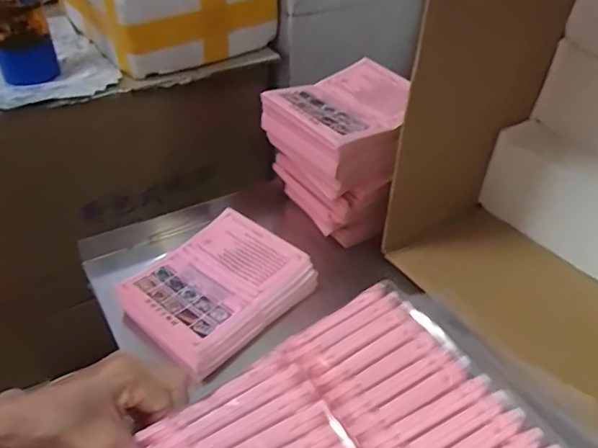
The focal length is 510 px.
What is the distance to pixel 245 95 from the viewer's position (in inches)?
31.91

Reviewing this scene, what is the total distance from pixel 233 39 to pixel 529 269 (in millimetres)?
544

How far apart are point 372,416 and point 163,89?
1.851ft

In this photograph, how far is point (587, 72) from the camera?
608 millimetres

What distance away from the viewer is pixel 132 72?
74.7cm

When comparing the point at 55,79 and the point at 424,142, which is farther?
the point at 55,79

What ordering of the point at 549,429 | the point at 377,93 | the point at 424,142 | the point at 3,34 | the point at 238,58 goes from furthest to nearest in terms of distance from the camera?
1. the point at 238,58
2. the point at 3,34
3. the point at 377,93
4. the point at 424,142
5. the point at 549,429

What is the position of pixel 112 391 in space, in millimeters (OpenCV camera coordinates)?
(-128, 115, 347)

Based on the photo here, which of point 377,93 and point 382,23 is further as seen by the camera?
point 382,23

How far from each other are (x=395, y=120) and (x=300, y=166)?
11.4 cm

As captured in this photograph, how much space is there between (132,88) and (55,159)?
0.16m

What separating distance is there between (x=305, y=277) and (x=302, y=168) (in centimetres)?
12.0

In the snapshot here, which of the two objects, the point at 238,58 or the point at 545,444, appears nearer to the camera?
the point at 545,444

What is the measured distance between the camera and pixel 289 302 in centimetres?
53.1

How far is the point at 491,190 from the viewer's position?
65.5cm

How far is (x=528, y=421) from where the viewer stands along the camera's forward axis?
365mm

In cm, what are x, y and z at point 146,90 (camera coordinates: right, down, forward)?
(-22.0, -19.3, 73.1)

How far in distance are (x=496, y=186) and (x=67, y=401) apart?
0.54m

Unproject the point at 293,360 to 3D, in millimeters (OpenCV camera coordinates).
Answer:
(-4, 105, 390)

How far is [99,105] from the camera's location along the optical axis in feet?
2.35

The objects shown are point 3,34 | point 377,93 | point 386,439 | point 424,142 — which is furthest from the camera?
point 3,34

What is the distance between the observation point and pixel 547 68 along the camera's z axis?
597 mm

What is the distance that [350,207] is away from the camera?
569 millimetres
